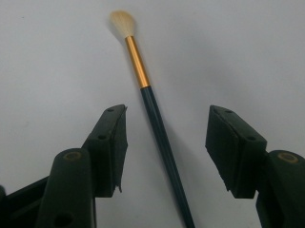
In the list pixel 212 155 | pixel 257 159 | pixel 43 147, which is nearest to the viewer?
pixel 257 159

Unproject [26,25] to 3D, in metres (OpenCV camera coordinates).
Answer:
(-0.086, -0.061, 0.140)

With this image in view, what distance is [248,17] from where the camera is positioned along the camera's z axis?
148mm

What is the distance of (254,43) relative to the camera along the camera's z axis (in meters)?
0.15

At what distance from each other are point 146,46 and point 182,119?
0.06 meters

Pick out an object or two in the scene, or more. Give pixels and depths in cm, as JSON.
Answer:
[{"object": "small brush", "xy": [153, 114], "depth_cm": 13.6}]

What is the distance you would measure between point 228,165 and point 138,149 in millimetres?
70

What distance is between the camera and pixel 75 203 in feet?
0.16

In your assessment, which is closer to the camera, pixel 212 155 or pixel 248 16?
pixel 212 155

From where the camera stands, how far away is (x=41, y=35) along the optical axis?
0.459 feet

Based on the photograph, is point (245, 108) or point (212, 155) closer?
point (212, 155)

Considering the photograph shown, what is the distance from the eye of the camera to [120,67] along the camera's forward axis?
14.2 centimetres

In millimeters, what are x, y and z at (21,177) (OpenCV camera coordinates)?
(-87, 42, 135)

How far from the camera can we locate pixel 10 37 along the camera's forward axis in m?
0.14

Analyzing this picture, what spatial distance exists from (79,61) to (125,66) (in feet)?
0.10

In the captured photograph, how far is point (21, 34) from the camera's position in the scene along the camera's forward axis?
0.457 ft

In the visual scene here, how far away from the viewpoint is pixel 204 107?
14.3 centimetres

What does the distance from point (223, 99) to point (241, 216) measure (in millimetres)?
80
